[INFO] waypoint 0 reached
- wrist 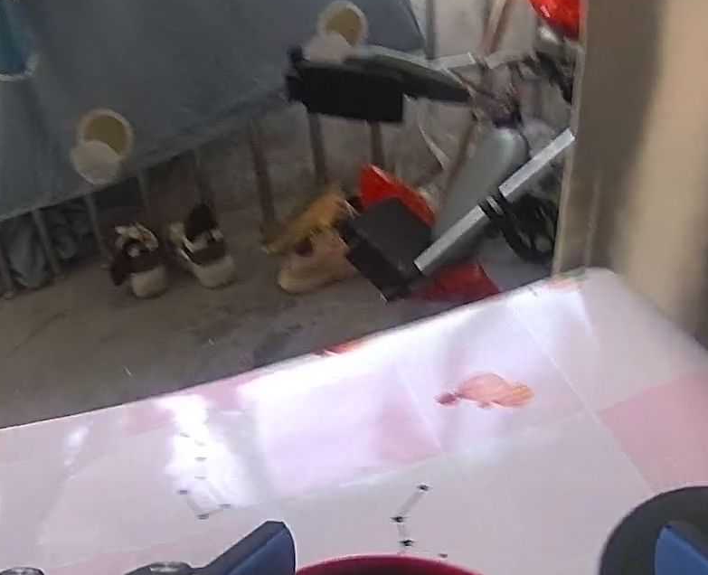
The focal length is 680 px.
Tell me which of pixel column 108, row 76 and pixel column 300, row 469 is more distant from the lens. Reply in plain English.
Pixel column 108, row 76 is deeper.
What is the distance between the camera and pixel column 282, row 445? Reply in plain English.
Around 0.43 m.
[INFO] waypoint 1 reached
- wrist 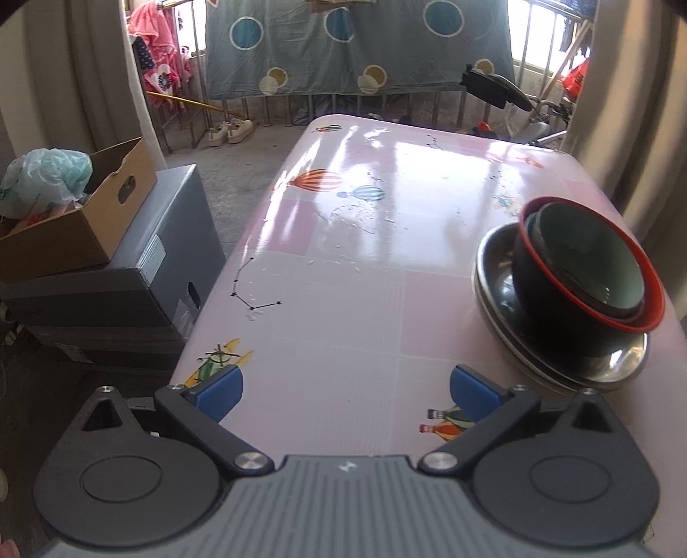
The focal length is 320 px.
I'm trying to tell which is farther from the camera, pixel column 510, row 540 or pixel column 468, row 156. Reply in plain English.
Pixel column 468, row 156 is deeper.
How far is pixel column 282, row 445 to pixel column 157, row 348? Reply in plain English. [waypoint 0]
approx 1.08 m
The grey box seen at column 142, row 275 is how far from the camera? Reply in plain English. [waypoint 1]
It's 0.47 m away.
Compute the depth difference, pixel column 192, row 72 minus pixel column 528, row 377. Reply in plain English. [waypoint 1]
Depth difference is 1.41 m.
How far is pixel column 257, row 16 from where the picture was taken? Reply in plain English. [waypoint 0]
It's roughly 1.49 m from the lens.
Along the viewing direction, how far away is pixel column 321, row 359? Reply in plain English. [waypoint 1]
About 0.27 m from the camera.
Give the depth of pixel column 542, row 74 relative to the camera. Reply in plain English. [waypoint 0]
The depth is 1.31 m.
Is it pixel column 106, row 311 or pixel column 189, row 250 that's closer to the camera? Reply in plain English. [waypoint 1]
The nearer one is pixel column 106, row 311.
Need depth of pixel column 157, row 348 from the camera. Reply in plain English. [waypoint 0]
1.43 m from the camera.
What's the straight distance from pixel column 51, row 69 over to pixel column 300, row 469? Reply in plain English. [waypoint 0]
Approximately 1.40 m.
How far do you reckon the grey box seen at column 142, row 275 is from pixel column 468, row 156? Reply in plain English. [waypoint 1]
Around 0.62 m, point to point.
